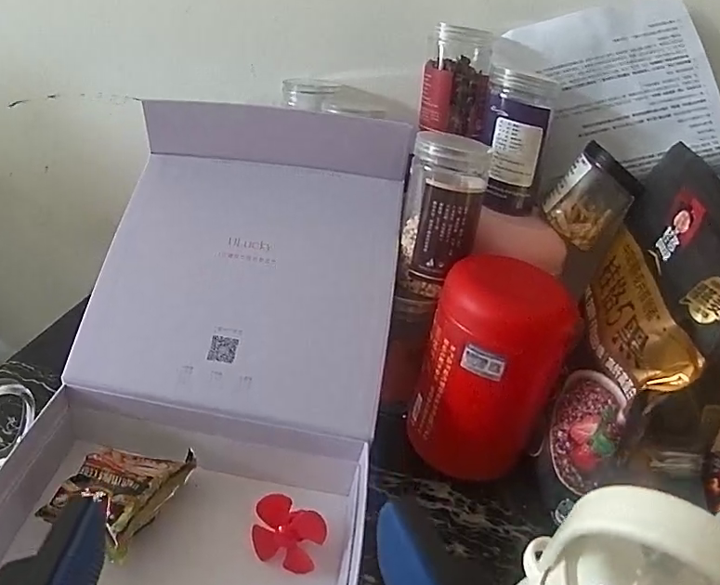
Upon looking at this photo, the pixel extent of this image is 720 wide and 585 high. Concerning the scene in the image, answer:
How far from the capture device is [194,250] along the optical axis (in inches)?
16.89

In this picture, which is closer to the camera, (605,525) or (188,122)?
(605,525)

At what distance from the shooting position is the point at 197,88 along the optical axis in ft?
1.928

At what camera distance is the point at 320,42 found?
1.771 ft

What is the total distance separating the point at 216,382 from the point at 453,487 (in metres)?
0.200

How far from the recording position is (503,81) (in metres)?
0.436

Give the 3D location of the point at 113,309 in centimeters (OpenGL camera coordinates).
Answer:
(-18.2, -1.1, -39.7)

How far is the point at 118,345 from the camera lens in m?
0.383

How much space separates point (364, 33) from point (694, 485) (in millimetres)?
489

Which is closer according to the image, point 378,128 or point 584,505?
point 584,505

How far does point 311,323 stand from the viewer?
0.406 meters

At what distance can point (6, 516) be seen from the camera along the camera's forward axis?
289mm

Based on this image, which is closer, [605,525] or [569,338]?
[605,525]

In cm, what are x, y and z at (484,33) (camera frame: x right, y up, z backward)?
(11.7, 22.5, -45.6)

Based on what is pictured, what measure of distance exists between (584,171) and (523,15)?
6.54 inches

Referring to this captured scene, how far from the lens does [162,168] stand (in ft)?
1.546

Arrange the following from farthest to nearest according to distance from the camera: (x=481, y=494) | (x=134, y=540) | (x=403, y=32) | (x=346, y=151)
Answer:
1. (x=403, y=32)
2. (x=346, y=151)
3. (x=481, y=494)
4. (x=134, y=540)

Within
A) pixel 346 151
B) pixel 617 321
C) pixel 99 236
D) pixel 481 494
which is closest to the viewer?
pixel 617 321

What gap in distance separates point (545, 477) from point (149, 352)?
30.8cm

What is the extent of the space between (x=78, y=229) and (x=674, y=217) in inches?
27.28

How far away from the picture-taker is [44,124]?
644 millimetres

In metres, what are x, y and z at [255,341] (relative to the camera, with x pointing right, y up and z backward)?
(-0.073, -0.034, -0.395)

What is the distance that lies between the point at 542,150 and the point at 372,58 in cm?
19.7
